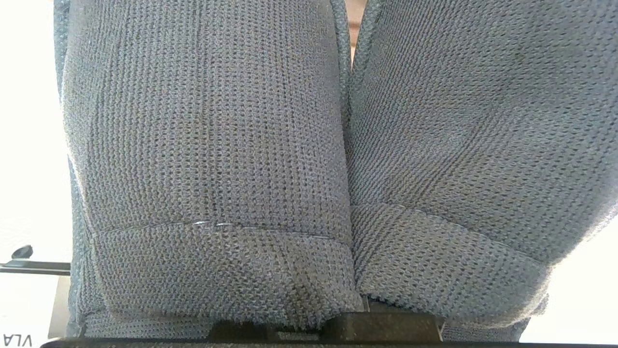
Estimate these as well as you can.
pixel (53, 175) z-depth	60 centimeters
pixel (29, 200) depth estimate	60 centimeters
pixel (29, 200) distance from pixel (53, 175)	7 centimeters
